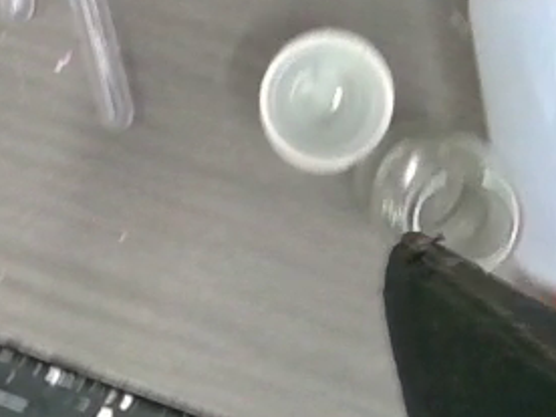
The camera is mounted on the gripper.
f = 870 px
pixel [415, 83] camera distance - 33.4 centimeters
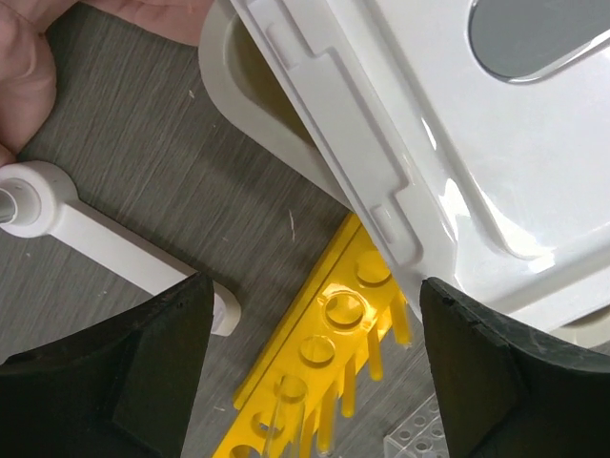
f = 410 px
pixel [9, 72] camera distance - 23.5 centimeters
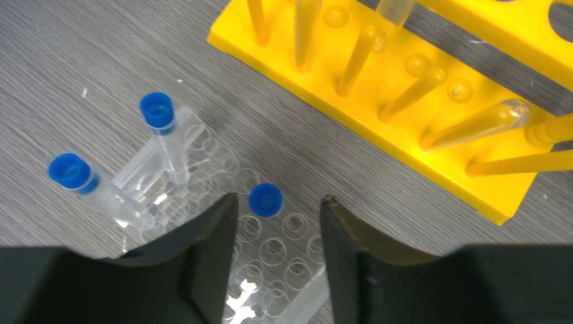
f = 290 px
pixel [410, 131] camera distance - 18.6 centimeters
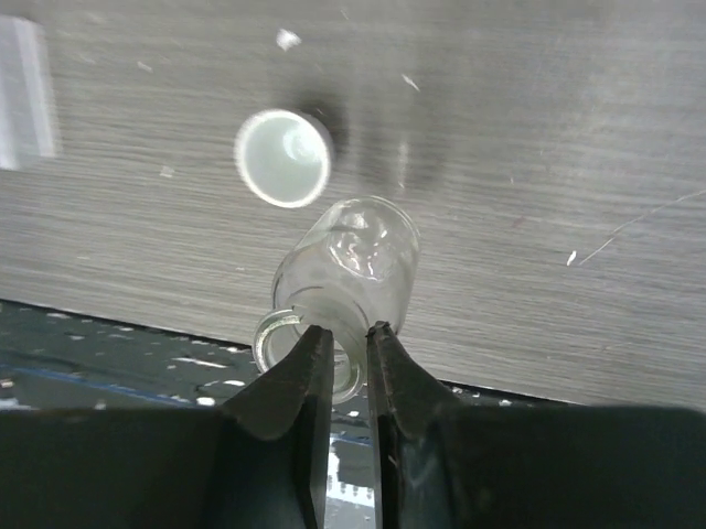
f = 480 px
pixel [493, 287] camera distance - 26.9 centimeters
